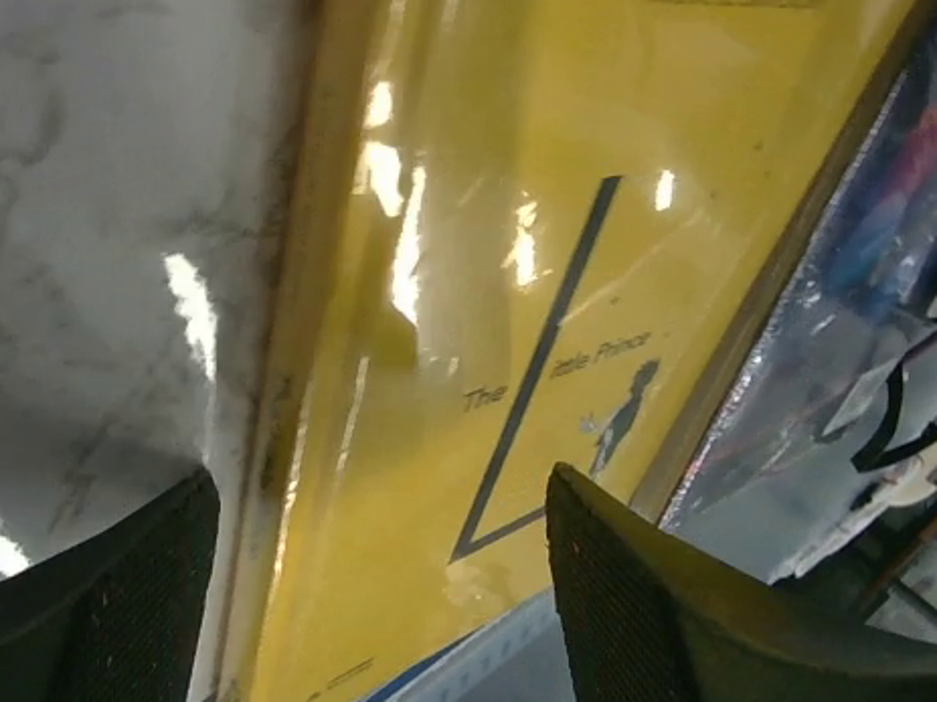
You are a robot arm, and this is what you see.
* **the yellow book ahead of fingertips along the tool axis (cm):** 3.0
* **end effector lateral offset to the yellow book (cm; positive means right):** +3.3
